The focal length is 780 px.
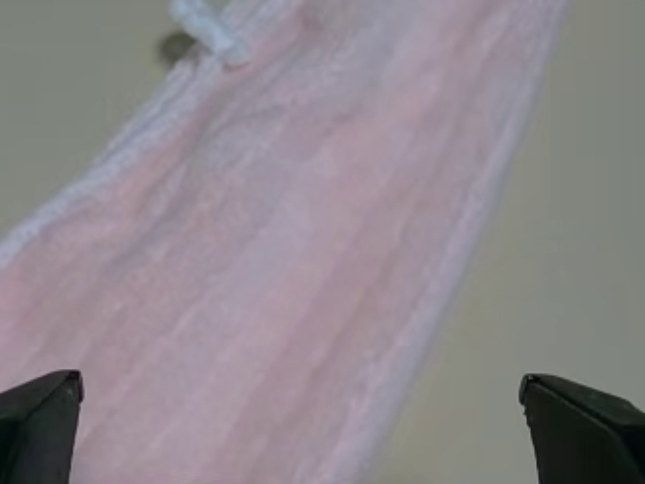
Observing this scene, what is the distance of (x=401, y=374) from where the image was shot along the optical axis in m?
0.201

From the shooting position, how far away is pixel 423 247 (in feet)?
0.743

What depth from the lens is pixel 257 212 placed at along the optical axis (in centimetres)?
22.6

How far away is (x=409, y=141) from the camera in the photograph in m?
0.257

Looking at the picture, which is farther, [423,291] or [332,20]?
[332,20]

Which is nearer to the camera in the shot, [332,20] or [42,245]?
[42,245]

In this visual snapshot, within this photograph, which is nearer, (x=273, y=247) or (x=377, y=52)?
(x=273, y=247)

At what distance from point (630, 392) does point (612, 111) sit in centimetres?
11.9

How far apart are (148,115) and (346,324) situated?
0.368 feet

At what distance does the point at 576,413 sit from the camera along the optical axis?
0.105 m

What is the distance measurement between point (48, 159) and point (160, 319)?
80 millimetres

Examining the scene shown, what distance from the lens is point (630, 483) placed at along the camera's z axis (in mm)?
90

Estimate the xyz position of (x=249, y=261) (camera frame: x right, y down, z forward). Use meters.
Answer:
(-0.020, 0.006, 0.214)

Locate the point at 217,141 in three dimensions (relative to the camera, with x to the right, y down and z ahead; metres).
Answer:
(-0.034, -0.032, 0.249)

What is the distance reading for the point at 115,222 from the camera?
22.8 centimetres

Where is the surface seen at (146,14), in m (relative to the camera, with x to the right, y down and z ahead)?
(-0.070, -0.090, 0.311)

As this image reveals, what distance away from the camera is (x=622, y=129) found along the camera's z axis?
0.282 metres

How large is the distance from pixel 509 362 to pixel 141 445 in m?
0.099

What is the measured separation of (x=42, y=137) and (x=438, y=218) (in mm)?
133

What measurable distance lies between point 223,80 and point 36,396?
192 millimetres

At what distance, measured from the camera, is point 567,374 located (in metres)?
0.209
